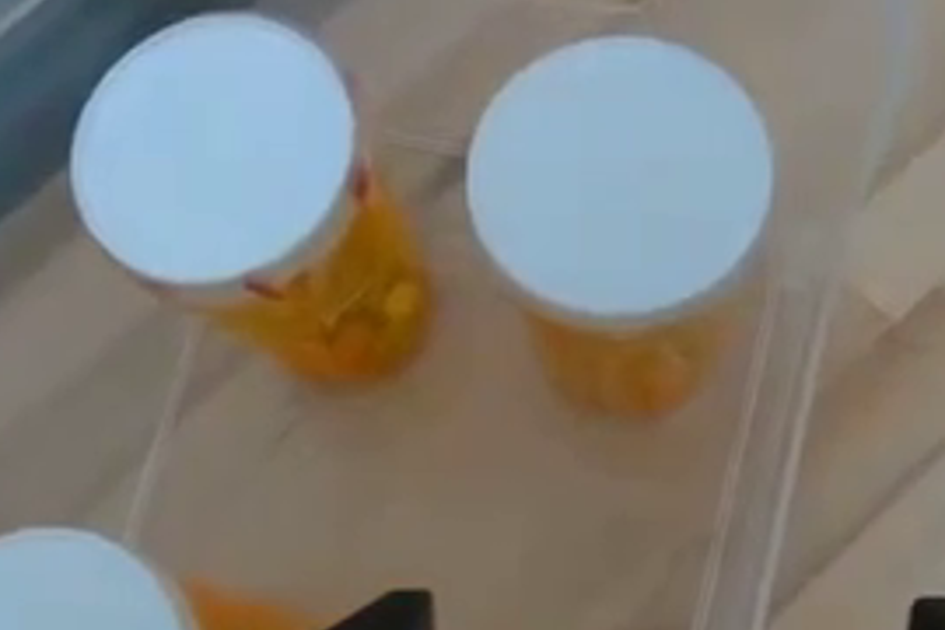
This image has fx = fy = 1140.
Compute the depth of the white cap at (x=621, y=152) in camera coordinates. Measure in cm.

Approximately 16.6 centimetres.

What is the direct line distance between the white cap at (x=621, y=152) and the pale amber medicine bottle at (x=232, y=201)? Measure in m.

They're about 0.058 metres apart.

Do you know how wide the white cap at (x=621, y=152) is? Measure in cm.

Around 4.4 centimetres across.

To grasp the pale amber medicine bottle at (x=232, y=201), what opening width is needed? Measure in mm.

The pale amber medicine bottle at (x=232, y=201): about 41 millimetres.

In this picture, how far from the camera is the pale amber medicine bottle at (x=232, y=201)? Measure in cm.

I'd say 16.7 centimetres.

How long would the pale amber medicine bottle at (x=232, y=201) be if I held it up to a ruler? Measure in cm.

6.9 centimetres.

